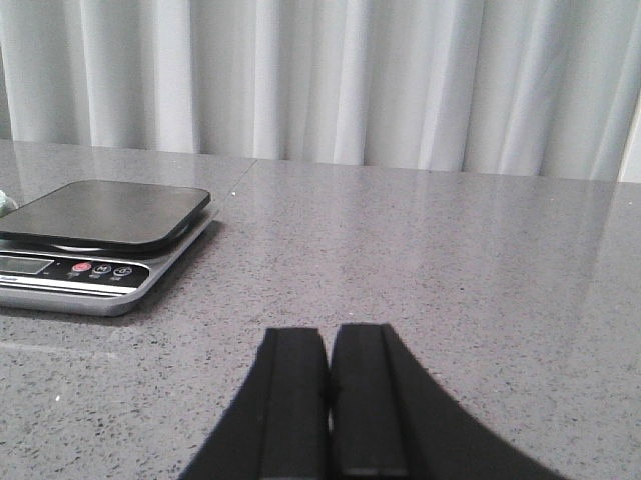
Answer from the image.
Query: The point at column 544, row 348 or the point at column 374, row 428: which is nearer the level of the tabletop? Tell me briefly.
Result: The point at column 544, row 348 is lower.
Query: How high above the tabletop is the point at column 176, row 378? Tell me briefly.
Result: It's 0 mm up.
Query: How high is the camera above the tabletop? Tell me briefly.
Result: The camera is at 176 mm.
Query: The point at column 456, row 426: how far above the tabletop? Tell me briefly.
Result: It's 125 mm up.
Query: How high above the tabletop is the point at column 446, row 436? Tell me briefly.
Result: It's 126 mm up.
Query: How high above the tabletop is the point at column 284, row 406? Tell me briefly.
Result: Its height is 121 mm.
